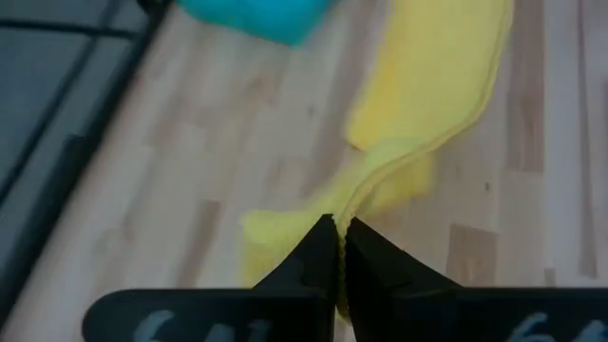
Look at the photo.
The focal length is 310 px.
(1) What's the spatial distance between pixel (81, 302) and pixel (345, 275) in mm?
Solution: 413 mm
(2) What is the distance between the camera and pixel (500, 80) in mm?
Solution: 381 mm
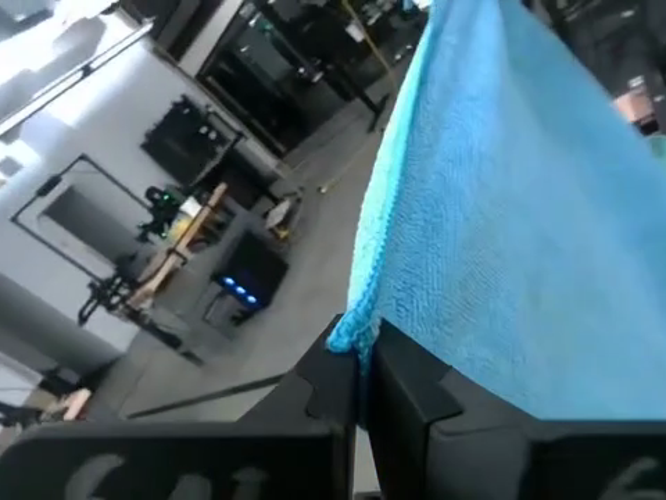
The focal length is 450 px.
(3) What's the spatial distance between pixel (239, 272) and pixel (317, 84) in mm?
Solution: 2357 mm
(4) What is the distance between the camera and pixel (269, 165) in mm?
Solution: 4881 mm
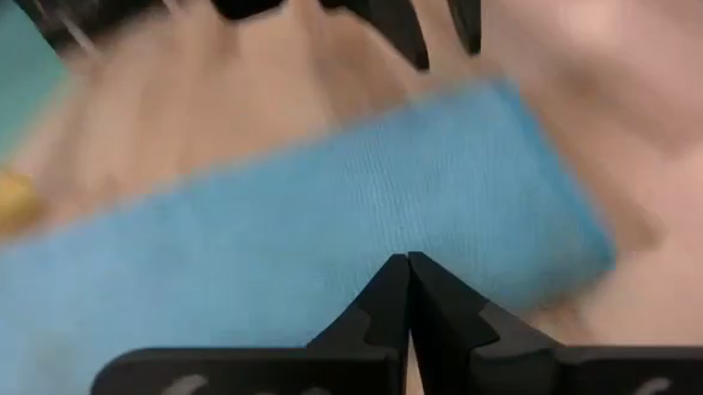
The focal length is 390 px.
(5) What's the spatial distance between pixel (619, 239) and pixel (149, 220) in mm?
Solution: 185 mm
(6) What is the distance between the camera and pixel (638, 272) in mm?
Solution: 115 mm
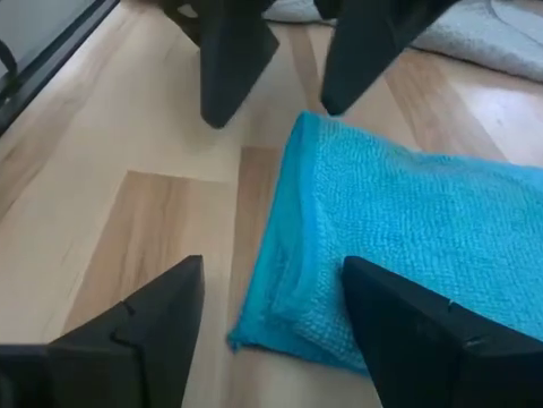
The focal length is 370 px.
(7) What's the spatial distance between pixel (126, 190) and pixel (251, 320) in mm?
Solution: 66 mm
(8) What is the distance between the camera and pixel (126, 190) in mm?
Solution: 131 mm
